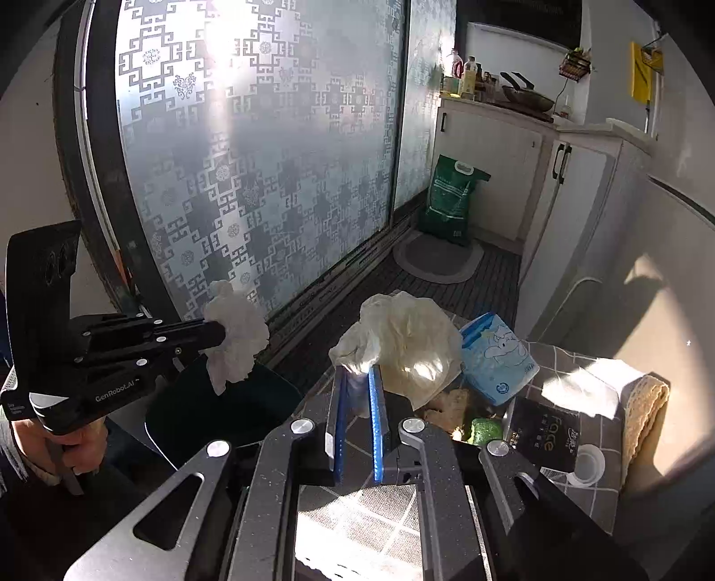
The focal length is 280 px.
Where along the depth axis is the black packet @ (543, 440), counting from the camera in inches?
~6.1 inches.

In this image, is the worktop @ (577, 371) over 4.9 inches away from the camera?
Yes.

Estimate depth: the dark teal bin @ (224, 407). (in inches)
~19.5 inches.

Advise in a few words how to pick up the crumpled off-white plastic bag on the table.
Pinch a loose fold and lift gently.

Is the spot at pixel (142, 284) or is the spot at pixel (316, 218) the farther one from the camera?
The spot at pixel (316, 218).

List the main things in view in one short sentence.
There are two black grippers, a table with a crumpled plastic bag and packets, a dark bin, a green bag, patterned glass doors and white kitchen cabinets with a pan on top.

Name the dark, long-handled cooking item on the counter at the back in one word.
Pan

